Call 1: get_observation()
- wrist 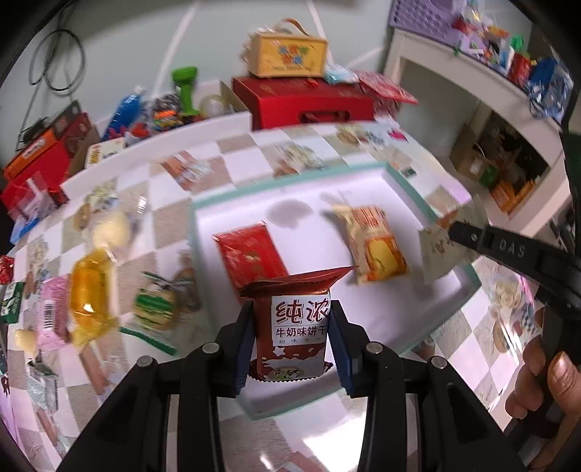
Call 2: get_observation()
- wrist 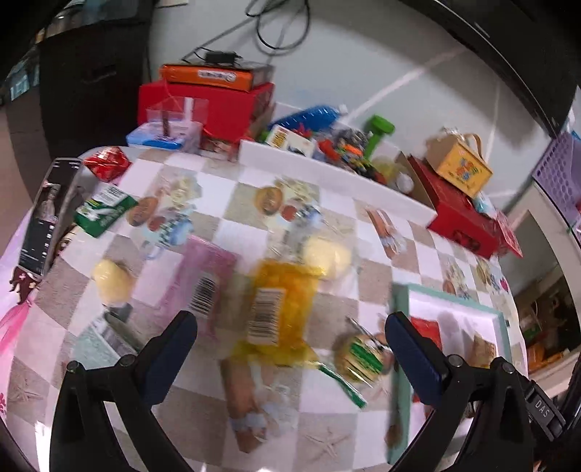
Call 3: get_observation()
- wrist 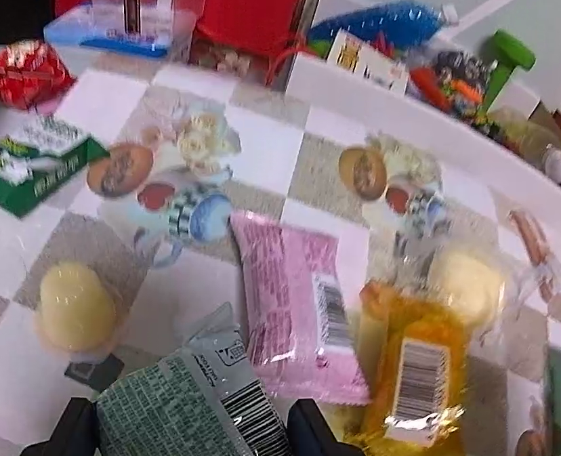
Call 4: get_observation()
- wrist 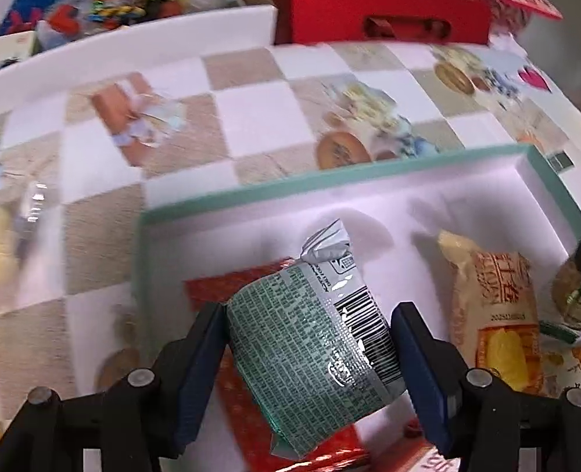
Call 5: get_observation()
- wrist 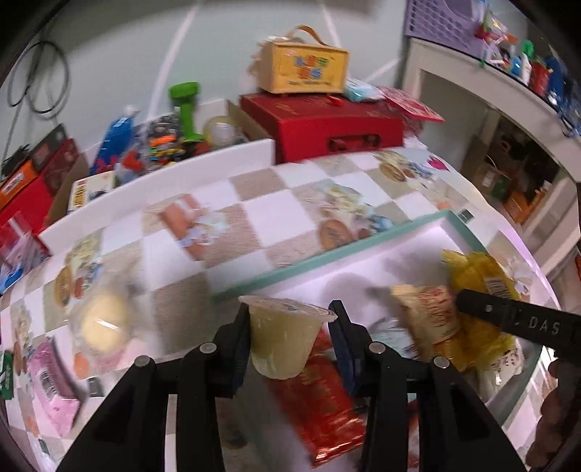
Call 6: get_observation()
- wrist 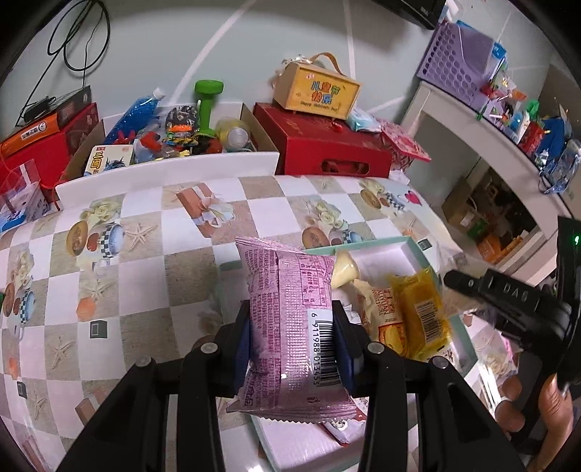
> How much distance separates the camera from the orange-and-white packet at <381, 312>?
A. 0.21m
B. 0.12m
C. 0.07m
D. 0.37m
A.
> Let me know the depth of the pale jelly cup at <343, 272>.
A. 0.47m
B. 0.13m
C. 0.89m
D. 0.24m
D.
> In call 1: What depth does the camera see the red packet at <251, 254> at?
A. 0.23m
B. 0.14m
A.
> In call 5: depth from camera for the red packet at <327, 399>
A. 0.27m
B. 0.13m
B.
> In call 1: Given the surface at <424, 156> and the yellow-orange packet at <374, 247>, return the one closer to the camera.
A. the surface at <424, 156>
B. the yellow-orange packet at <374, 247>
B.
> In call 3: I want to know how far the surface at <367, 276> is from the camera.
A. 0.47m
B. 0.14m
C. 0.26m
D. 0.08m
C.
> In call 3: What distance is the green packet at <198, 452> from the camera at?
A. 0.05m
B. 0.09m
B.
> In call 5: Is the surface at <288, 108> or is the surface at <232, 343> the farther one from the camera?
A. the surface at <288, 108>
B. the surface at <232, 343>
A.
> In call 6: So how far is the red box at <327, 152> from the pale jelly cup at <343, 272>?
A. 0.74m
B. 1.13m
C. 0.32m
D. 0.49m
C.
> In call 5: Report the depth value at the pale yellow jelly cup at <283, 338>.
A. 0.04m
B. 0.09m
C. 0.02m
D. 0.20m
B.
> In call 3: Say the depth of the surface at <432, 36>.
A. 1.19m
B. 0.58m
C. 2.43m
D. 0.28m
B.
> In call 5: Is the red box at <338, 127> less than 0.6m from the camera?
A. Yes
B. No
A.
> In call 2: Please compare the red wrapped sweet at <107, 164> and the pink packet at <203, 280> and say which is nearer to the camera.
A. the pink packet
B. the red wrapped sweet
A.
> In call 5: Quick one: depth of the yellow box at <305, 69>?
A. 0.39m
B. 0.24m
A.
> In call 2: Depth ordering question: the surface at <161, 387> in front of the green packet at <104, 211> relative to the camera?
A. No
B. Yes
B.
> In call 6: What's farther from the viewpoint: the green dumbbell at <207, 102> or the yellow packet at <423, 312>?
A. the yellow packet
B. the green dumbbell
B.
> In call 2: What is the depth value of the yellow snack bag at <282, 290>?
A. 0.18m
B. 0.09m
A.
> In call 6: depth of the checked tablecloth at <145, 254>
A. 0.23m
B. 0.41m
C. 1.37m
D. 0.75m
A.
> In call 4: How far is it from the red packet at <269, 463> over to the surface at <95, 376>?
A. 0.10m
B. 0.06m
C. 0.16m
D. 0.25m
A.
